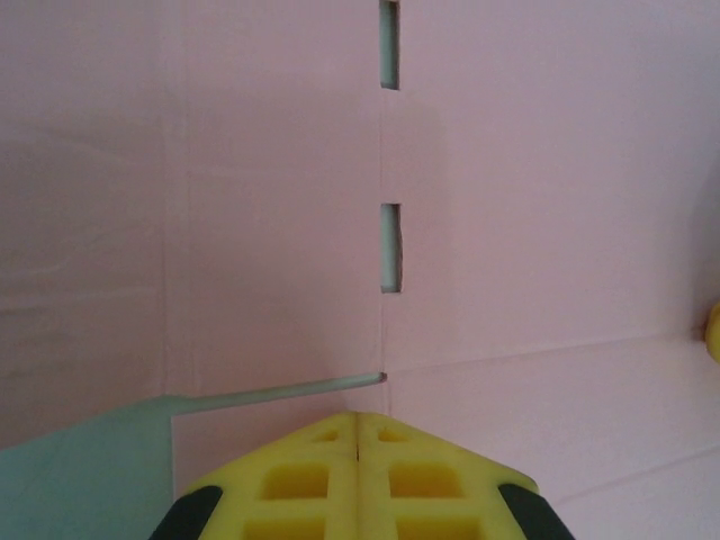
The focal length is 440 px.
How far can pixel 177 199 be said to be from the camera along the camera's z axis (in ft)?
0.271

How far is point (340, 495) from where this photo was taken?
6.0 cm

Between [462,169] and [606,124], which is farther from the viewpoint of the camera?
[606,124]

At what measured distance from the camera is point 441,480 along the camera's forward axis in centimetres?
7.1

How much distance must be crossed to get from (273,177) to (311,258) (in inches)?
0.72

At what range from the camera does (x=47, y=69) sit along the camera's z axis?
74 mm

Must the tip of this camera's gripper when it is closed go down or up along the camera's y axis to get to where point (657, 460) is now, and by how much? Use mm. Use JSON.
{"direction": "down", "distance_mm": 25}

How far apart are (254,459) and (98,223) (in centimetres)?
4.9

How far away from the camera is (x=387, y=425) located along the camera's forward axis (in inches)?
3.24

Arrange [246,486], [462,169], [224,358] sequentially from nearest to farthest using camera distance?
[246,486] → [224,358] → [462,169]

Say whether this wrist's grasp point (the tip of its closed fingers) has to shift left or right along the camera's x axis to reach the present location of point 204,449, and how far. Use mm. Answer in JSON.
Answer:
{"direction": "left", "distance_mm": 30}

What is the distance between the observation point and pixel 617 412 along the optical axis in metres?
0.131

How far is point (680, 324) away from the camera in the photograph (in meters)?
0.144

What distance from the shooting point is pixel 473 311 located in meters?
0.110

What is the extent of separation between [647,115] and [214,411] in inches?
5.95

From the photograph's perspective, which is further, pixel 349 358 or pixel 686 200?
pixel 686 200

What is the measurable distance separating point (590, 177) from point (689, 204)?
0.157ft

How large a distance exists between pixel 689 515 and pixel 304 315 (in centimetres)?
15.0

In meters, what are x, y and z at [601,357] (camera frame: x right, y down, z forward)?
(0.073, 0.025, 0.129)

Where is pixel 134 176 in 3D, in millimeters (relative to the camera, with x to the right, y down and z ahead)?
(-40, -17, 80)

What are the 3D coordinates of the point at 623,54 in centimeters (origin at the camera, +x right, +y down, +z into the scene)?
(8.2, -6.6, 13.3)

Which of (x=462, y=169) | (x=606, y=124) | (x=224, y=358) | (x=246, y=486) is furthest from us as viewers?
(x=606, y=124)

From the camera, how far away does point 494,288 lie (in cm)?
11.3

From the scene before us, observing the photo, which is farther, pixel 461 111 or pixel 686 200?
pixel 686 200

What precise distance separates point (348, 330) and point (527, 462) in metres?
0.065

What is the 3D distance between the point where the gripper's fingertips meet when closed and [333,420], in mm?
11

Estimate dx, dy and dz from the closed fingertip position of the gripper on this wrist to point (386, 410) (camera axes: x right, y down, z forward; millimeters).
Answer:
(7, -4, 7)
